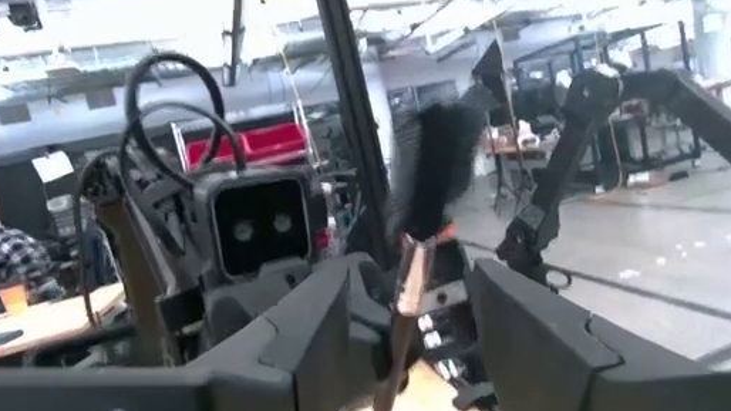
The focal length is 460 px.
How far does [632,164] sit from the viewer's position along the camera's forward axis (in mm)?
5534

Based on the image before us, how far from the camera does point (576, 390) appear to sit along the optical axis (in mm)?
62

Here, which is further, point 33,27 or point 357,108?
point 33,27

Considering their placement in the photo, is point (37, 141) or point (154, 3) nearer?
point (154, 3)

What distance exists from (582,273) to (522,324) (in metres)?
3.669

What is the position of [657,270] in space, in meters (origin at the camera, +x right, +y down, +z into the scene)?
(1.978, 0.443, 3.070)

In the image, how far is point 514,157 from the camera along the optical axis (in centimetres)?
527.4

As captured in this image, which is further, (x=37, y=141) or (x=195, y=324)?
(x=37, y=141)

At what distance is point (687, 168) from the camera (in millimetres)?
5332

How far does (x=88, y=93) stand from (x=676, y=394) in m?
5.471

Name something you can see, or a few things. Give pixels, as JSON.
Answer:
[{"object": "dark-tufted brush", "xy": [428, 175]}]

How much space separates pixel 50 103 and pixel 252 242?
5.324 metres

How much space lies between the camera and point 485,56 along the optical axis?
5.207m

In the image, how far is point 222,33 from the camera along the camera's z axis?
448.2cm

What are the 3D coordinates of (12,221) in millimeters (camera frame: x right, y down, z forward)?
(-3293, 146, 4297)

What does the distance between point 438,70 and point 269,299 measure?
212.58 inches

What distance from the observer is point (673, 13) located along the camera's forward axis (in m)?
4.697

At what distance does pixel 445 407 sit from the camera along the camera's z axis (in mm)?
568
